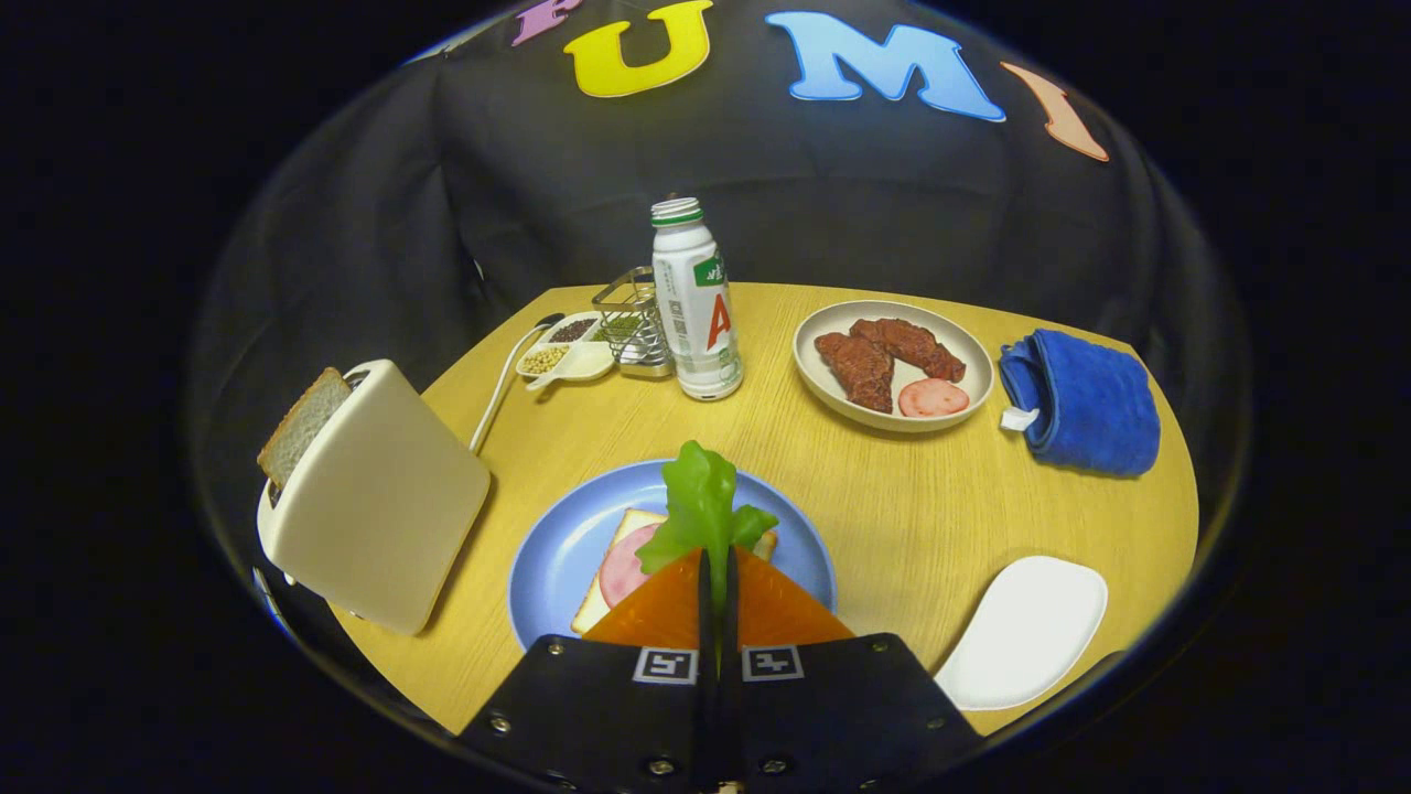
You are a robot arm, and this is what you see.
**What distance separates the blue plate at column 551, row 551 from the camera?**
about 21.3 centimetres

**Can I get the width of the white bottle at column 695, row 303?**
about 5.6 centimetres

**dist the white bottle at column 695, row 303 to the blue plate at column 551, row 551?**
about 23.6 centimetres

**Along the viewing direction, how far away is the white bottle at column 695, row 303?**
about 27.1 centimetres

